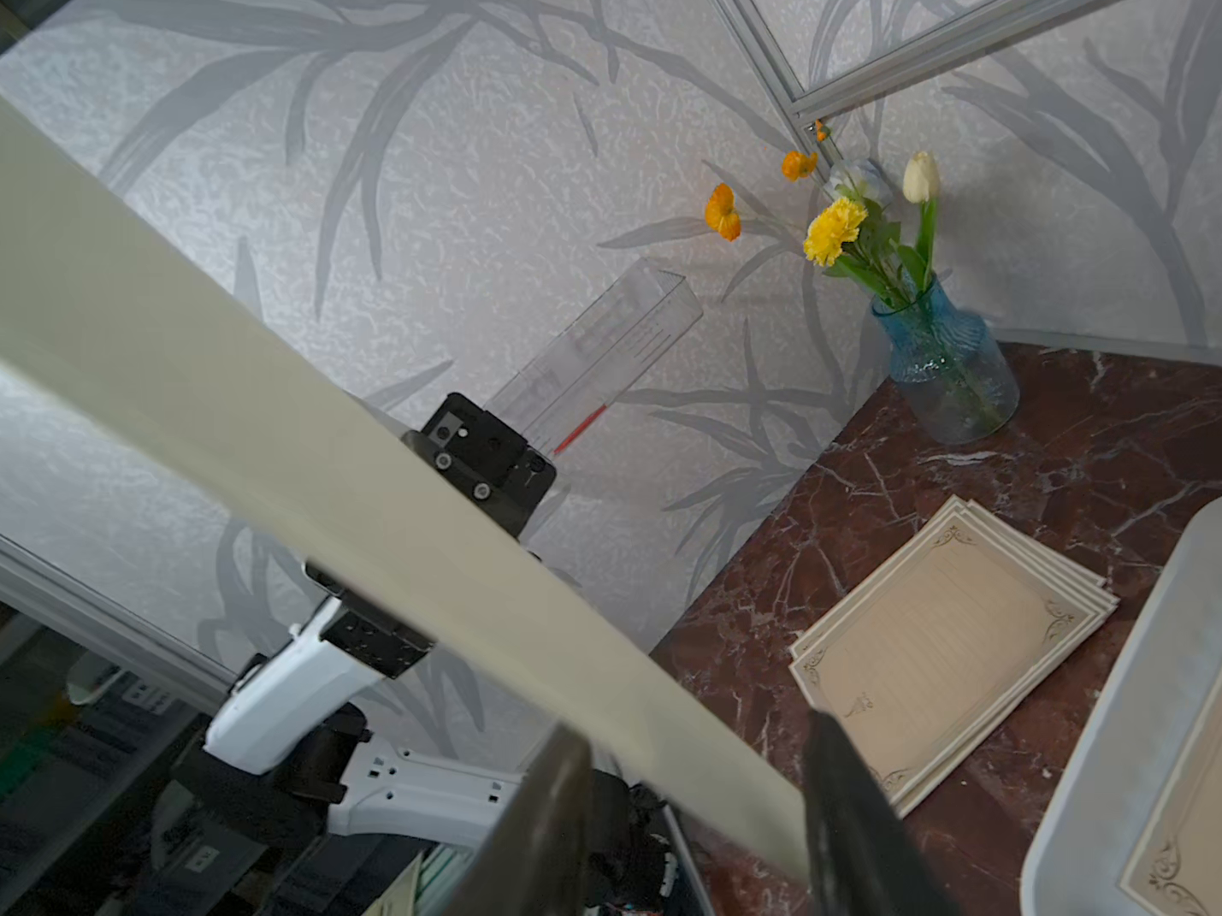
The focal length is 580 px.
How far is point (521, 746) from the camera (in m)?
0.868
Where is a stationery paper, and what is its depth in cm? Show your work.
Location: (930, 650)
Endpoints: (877, 570), (1011, 709)
Size in the image = sqrt((1011 - 877)^2 + (709 - 570)^2) = 193 px
Physical size: about 19.1 cm
Distance from the camera = focal length * physical size / size in the image = 580 * 19.1 / 193 = 57.4 cm
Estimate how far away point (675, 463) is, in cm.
87.5
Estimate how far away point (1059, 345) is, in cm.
73.6
